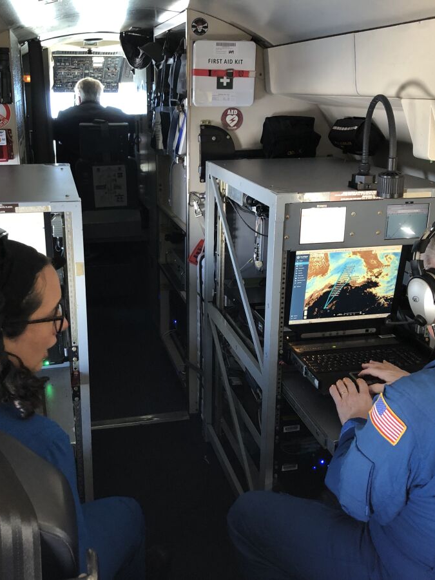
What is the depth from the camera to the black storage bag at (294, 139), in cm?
353.1
